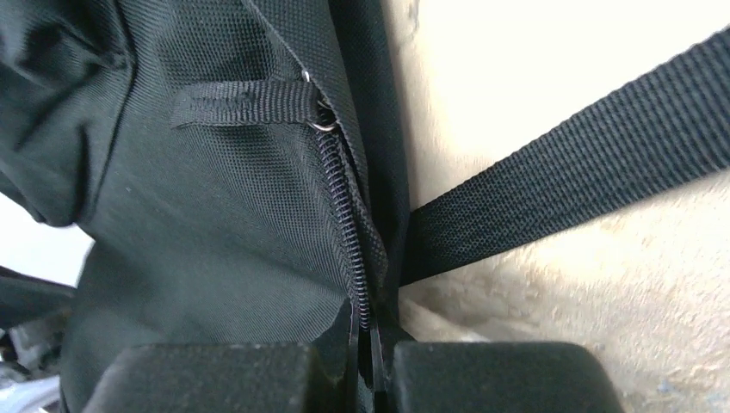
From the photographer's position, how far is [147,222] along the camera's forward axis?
20.1cm

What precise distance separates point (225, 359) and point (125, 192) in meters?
0.20

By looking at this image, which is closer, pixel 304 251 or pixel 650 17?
pixel 650 17

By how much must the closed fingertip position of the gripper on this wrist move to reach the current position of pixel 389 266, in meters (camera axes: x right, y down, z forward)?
(0.008, -0.018, -0.023)

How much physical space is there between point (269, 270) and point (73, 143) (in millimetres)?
125

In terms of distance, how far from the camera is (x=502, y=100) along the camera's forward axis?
9.9cm

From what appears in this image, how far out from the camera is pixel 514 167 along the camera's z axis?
10.1 cm

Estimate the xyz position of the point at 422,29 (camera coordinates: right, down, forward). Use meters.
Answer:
(0.015, -0.053, 0.107)

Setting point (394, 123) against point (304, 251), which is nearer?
point (394, 123)

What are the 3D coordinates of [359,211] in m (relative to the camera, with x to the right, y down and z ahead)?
(-0.004, 0.000, 0.108)

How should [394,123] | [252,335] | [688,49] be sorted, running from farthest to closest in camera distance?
[252,335]
[394,123]
[688,49]

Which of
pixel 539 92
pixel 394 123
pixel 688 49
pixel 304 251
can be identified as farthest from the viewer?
pixel 304 251

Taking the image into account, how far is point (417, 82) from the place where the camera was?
0.11 m

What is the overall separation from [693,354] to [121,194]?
244 millimetres

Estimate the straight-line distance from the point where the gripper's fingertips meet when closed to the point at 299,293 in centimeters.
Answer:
3.0

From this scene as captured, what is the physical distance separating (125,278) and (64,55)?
148mm

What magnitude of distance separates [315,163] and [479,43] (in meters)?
0.06

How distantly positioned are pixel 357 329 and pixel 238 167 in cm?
7.2

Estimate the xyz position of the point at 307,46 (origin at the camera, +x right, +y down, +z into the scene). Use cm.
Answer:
(-1.6, -4.2, 9.5)

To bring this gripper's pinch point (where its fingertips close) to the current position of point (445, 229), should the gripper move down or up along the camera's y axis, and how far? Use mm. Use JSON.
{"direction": "up", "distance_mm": 30}

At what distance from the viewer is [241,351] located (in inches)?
1.38

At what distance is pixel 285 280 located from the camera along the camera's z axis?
160 millimetres

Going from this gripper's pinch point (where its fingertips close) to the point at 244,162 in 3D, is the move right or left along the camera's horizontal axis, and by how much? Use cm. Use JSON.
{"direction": "left", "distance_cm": 4.3}

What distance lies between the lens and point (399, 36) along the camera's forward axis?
0.370ft

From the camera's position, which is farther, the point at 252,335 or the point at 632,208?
the point at 252,335

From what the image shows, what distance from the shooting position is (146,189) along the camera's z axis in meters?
0.18

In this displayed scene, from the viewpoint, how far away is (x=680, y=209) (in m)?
0.08
